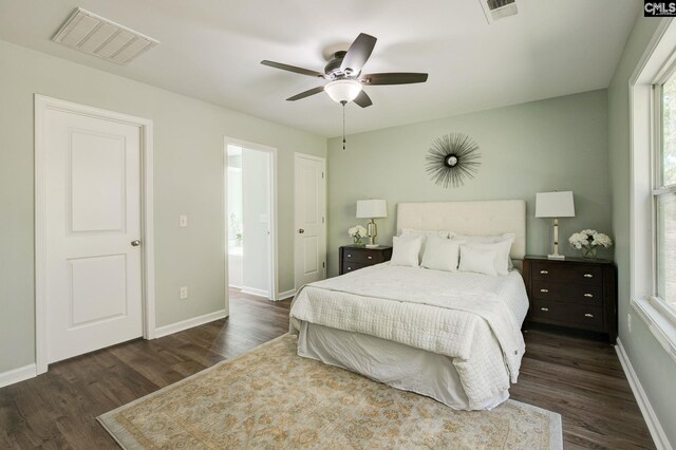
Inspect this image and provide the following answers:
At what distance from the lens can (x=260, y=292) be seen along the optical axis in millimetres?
4949

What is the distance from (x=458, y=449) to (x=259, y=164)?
4250mm

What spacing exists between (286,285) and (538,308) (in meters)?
3.13

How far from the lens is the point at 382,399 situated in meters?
2.15

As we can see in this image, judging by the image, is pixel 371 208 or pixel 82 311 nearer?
pixel 82 311

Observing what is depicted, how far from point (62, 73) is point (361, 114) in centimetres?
299

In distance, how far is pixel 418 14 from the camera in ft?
6.99

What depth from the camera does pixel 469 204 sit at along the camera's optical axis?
4145 mm

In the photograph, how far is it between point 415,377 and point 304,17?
8.17 feet

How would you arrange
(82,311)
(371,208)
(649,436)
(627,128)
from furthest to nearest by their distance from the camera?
1. (371,208)
2. (82,311)
3. (627,128)
4. (649,436)

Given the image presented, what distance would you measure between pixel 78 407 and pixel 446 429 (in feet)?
7.51

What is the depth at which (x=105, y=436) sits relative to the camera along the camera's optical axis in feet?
6.00

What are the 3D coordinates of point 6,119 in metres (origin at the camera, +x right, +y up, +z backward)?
(-2.44, 0.77, -2.43)

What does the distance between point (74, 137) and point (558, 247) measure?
4886 mm

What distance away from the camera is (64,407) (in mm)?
2121

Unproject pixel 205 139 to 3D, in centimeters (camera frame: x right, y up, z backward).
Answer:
(-150, 96, -373)

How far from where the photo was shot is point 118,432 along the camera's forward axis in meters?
1.85

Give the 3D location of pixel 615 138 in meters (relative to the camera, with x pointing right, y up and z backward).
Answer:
(2.54, 0.79, -3.02)

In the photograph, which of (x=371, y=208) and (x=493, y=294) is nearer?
(x=493, y=294)

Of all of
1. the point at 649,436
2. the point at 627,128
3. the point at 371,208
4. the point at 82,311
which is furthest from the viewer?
the point at 371,208

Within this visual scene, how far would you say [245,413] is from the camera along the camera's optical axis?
79.2 inches

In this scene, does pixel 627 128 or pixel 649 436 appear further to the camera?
pixel 627 128

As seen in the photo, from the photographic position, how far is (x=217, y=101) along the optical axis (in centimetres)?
371
